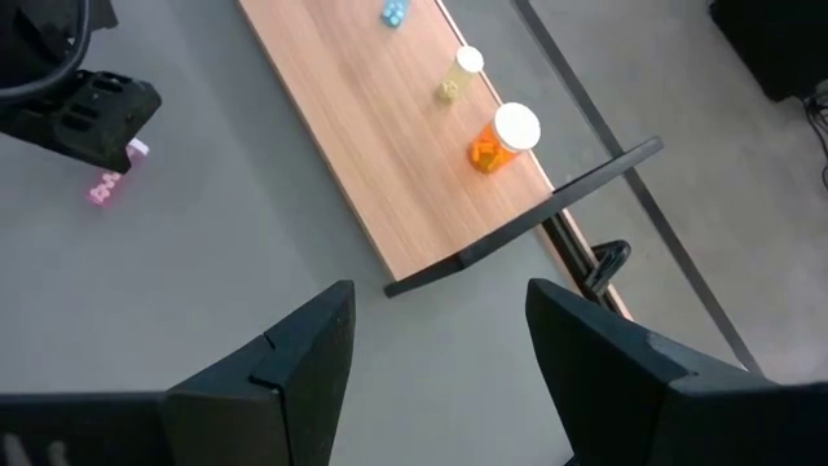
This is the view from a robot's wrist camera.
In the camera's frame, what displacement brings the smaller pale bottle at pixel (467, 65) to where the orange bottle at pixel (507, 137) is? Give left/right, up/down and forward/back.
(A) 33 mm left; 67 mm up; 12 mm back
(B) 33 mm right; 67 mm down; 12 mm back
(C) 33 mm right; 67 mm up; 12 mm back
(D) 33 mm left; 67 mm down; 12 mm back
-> B
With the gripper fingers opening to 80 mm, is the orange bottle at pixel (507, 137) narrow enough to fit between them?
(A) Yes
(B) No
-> A
